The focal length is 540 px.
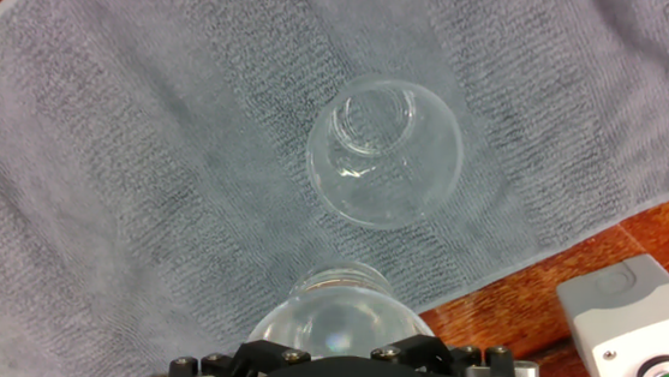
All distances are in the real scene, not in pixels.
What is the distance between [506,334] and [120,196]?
301 millimetres

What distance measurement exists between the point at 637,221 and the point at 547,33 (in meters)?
0.15

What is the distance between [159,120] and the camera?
0.35 metres

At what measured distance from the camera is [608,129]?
1.126ft

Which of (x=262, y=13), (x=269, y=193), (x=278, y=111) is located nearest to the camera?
(x=262, y=13)

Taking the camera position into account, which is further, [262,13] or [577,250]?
[577,250]

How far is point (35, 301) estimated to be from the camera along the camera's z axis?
0.41 metres

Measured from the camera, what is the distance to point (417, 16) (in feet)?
1.05

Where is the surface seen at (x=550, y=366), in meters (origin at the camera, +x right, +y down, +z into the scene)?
(0.171, 0.141, 0.425)

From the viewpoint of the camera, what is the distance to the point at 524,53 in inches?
12.89

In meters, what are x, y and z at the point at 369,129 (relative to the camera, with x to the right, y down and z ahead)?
(0.022, -0.038, 0.348)

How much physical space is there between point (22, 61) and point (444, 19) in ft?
0.84

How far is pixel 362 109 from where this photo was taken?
34.4 cm

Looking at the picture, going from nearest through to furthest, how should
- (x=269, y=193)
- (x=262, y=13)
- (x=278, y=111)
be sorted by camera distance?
(x=262, y=13), (x=278, y=111), (x=269, y=193)

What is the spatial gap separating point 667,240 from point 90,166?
400 millimetres

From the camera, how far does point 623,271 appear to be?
0.38m

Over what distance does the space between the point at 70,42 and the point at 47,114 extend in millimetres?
51

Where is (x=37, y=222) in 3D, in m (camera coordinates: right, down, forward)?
(-0.207, 0.024, 0.383)

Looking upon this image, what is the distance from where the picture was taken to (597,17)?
31.7 centimetres

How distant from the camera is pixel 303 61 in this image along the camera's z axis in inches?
13.13

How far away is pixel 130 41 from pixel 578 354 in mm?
392

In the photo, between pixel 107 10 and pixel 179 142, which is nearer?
pixel 107 10

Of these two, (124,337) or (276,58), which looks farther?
(124,337)
